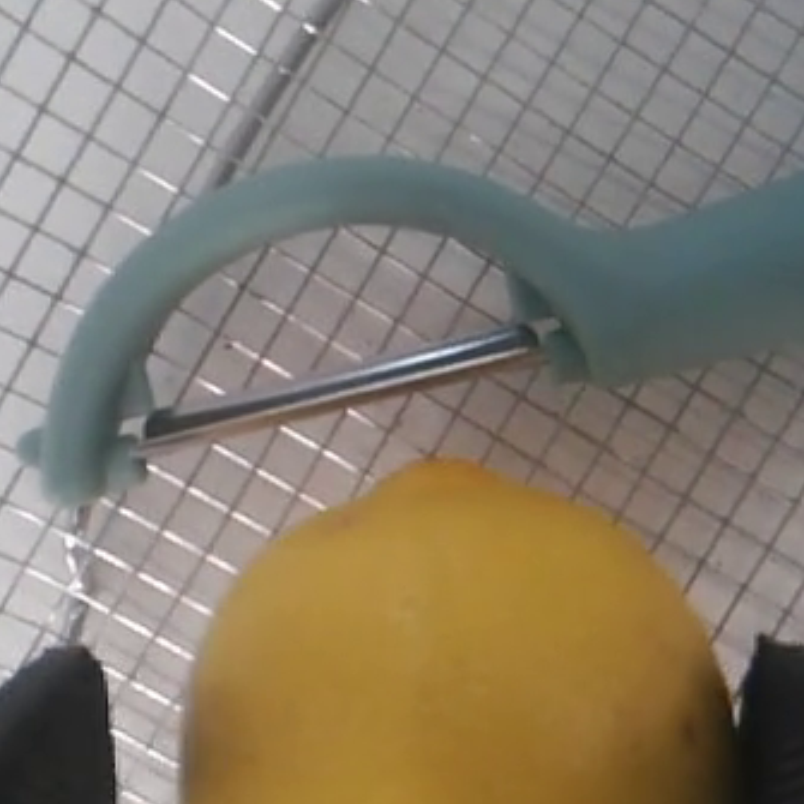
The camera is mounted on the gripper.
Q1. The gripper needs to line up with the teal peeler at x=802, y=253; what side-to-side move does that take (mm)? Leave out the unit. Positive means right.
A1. +41

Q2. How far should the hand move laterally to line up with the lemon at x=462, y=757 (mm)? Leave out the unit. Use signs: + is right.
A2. +3

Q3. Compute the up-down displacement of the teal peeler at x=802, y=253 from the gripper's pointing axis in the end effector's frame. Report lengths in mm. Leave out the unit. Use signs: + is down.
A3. -43

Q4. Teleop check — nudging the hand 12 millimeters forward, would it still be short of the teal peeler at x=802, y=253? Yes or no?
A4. yes

